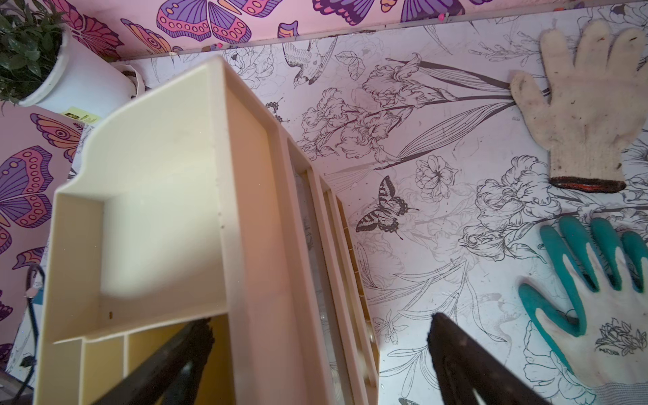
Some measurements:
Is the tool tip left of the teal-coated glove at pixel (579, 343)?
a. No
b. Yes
b
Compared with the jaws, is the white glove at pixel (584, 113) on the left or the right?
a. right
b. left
a
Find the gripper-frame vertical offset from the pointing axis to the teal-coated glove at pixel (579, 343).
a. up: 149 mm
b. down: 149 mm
b
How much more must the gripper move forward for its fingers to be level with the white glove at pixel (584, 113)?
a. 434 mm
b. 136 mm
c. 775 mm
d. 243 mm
d
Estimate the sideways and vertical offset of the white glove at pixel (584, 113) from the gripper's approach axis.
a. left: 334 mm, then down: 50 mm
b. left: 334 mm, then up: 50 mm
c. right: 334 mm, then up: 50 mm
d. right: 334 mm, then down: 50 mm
c
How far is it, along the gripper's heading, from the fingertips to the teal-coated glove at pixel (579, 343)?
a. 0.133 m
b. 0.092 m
b
